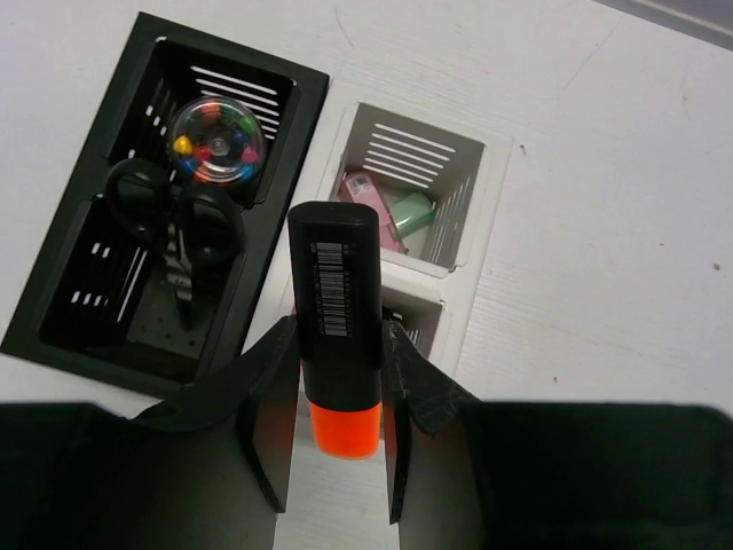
<question>Which has the larger depth value, the white organiser at (x=487, y=224) or the orange-capped marker at (x=335, y=275)?</question>
<answer>The white organiser is deeper.</answer>
<question>Which has the larger depth value, point (x=590, y=479) or point (x=727, y=289)?</question>
<answer>Point (x=727, y=289) is deeper.</answer>
<question>Which has the larger depth value, point (x=156, y=147) or point (x=559, y=288)?</question>
<answer>Point (x=559, y=288) is deeper.</answer>
<question>Which has the larger depth value, point (x=503, y=384) or point (x=62, y=226)?</question>
<answer>Point (x=503, y=384) is deeper.</answer>
